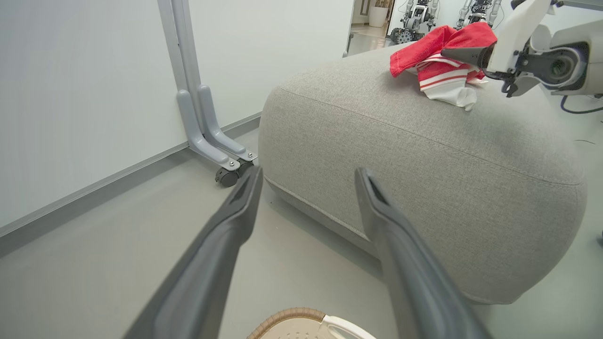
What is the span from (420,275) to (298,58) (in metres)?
1.068

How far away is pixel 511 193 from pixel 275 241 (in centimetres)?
44.2

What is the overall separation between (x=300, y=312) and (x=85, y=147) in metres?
0.568

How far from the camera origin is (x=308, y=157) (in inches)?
17.01

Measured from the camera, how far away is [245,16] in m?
0.707

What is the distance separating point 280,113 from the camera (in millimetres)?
449

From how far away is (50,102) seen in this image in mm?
416

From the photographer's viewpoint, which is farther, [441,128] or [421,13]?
[421,13]

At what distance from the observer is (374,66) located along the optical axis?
19.30 inches

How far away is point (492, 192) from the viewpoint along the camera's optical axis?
289mm

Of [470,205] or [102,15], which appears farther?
[102,15]

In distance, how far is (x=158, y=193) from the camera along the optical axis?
62.6 cm

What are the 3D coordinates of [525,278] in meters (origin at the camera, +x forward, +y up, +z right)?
(0.308, -0.167, 0.314)

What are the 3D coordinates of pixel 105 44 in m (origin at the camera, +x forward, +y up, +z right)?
(0.457, 0.241, -0.410)

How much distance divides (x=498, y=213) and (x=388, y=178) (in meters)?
0.142

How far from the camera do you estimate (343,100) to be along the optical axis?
1.292ft

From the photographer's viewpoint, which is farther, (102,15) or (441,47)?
(102,15)
